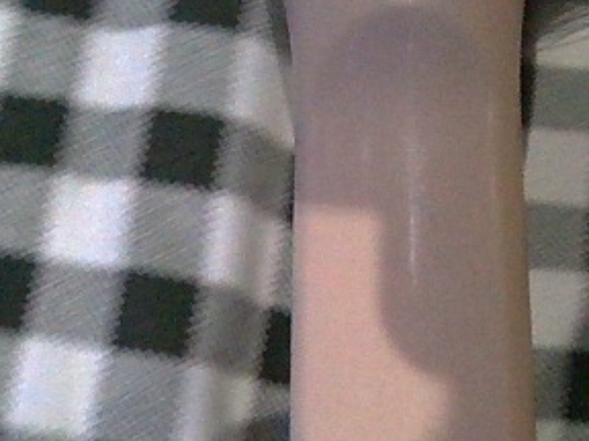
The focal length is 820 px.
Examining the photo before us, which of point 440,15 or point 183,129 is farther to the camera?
point 183,129

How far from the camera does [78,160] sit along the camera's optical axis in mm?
112

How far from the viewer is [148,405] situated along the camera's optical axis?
0.104m

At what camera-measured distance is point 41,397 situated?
10.3 cm

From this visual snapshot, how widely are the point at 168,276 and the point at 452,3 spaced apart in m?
0.050

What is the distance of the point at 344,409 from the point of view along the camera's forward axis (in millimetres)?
74

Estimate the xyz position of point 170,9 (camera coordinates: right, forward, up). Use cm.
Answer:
(-1.7, 11.8, 2.9)

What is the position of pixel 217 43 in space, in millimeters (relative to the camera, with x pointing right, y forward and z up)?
(-11, 117, 24)

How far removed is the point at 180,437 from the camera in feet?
0.338

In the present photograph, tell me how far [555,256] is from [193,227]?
5.1 centimetres

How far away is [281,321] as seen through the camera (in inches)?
4.30

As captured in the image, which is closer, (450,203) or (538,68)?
(450,203)

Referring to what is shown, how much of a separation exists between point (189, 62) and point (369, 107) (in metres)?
0.041

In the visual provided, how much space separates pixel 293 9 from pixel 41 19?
0.041 metres

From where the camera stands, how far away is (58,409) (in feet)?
0.338

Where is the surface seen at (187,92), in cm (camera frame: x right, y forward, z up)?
(-1.5, 11.5, 1.7)

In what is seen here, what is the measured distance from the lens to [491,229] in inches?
3.15

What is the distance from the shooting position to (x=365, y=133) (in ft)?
0.273

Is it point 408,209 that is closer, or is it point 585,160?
point 408,209

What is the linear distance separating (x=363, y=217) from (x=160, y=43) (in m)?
0.051

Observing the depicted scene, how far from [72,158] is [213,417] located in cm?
4.0
